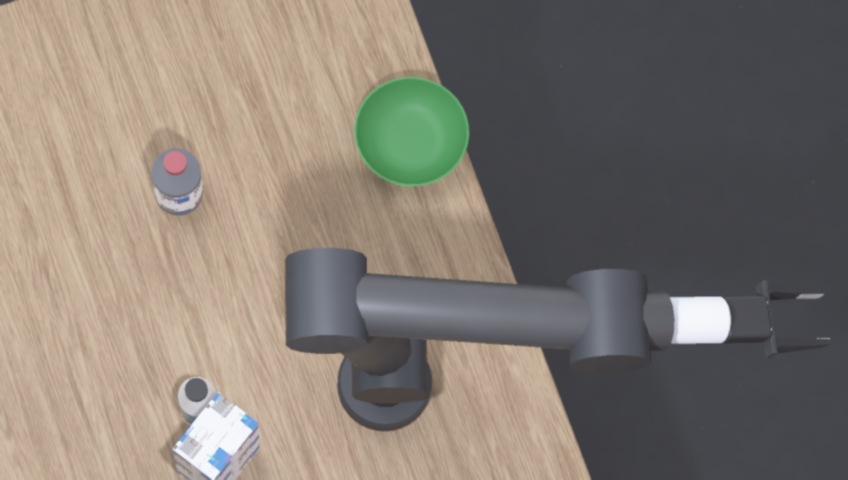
Tell me the distance from the camera to the bottle at (177,181). Answer: ~3.5 m
Give the depth of the box at (217,443) relative to the camera. Answer: ~3.3 m
camera to the bowl at (411,131) distance pls Answer: ~3.7 m
Give me the difference in range between pixel (589,173) and pixel (204,407), the first being farther. Answer: ~1.2 m
